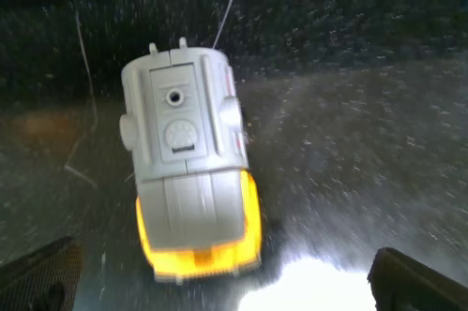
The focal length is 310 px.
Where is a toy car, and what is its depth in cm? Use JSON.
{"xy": [189, 178], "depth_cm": 11.5}
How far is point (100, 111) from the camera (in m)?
0.19
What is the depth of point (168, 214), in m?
0.12
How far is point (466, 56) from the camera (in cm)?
19.0
